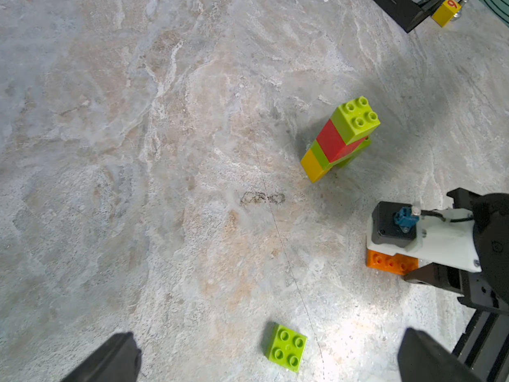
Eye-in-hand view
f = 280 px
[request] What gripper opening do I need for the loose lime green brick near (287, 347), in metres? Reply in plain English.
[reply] The loose lime green brick near (287, 347) measures 0.036 metres across.
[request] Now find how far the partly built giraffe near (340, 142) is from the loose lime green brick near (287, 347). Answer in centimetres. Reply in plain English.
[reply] The estimated distance from the partly built giraffe near (340, 142) to the loose lime green brick near (287, 347) is 20.2 centimetres.
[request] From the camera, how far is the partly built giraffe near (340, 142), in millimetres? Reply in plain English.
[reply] In camera coordinates, the partly built giraffe near (340, 142) has a depth of 279 millimetres.
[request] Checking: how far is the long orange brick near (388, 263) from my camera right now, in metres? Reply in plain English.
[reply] The distance between the lens and the long orange brick near (388, 263) is 0.330 metres.
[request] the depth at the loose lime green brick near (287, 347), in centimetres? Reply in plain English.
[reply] Seen from the camera, the loose lime green brick near (287, 347) lies at a depth of 28.0 centimetres.
